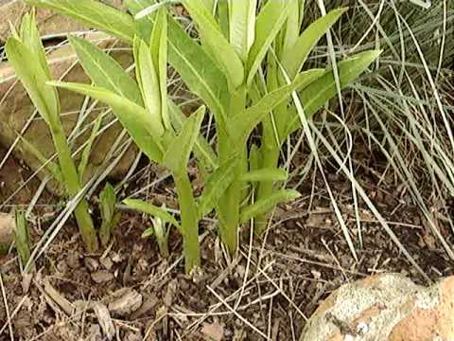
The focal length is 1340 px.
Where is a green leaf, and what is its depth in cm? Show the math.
Location: (161, 60)
Endpoints: (159, 9), (167, 129)
Span in pixels = √((167 - 159)² + (129 - 9)²) = 120 px
Real span ≈ 8.9 cm
Depth = focal length × real span / span in pixels = 1340 × 8.9 / 120 = 99.4 cm
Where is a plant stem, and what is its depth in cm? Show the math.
Location: (235, 188)
Endpoints: (230, 253), (239, 86)
Span in pixels = √((239 - 230)² + (253 - 86)²) = 167 px
Real span ≈ 13.8 cm
Depth = focal length × real span / span in pixels = 1340 × 13.8 / 167 = 110.7 cm
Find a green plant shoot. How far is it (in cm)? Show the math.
Location: (50, 112)
Endpoints: (24, 17), (94, 250)
Span in pixels = √((94 - 24)² + (250 - 17)²) = 243 px
Real span ≈ 19.4 cm
Depth = focal length × real span / span in pixels = 1340 × 19.4 / 243 = 107.0 cm
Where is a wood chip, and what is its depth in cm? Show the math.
Location: (59, 298)
Endpoints: (44, 279), (72, 314)
Span in pixels = √((72 - 44)² + (314 - 279)²) = 45 px
Real span ≈ 3.8 cm
Depth = focal length × real span / span in pixels = 1340 × 3.8 / 45 = 113.2 cm
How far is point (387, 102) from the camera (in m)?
1.27
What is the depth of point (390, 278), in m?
1.07
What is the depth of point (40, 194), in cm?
121.9
